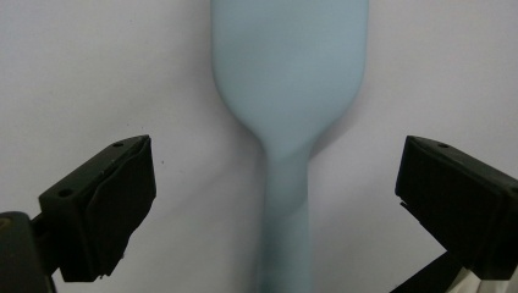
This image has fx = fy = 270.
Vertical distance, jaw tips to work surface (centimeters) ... 5
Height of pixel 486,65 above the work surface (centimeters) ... 0
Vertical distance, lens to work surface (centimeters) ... 16
